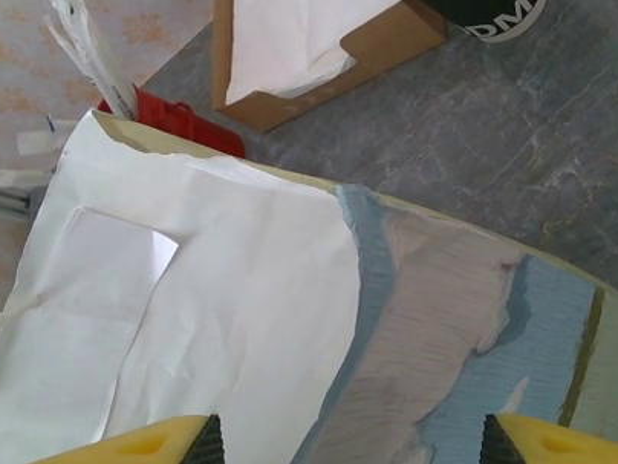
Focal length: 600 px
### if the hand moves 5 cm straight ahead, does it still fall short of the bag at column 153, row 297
Yep.

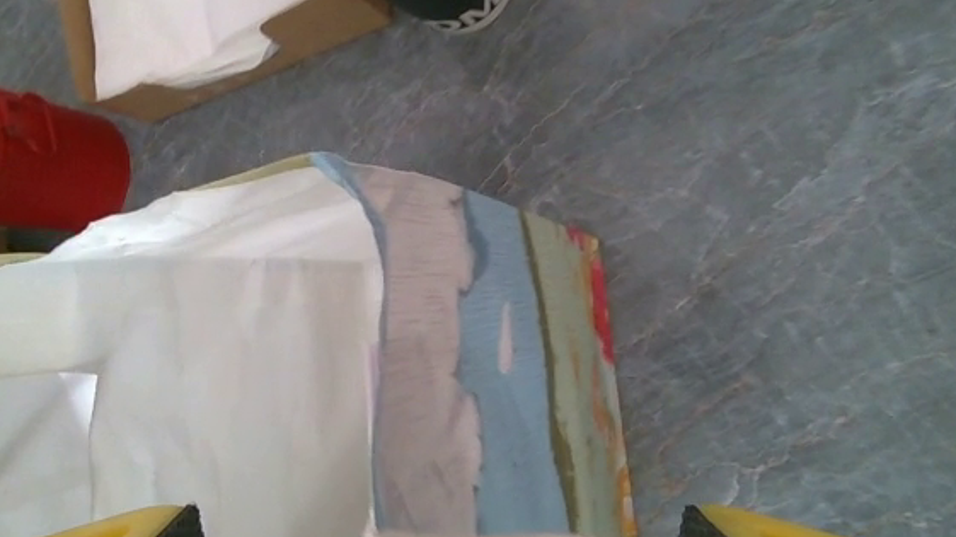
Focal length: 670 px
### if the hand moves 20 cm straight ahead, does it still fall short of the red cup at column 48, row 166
Yep.

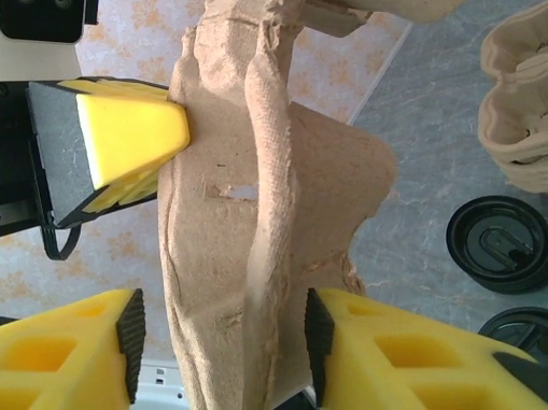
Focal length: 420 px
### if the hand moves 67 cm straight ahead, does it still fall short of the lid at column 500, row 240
Nope.

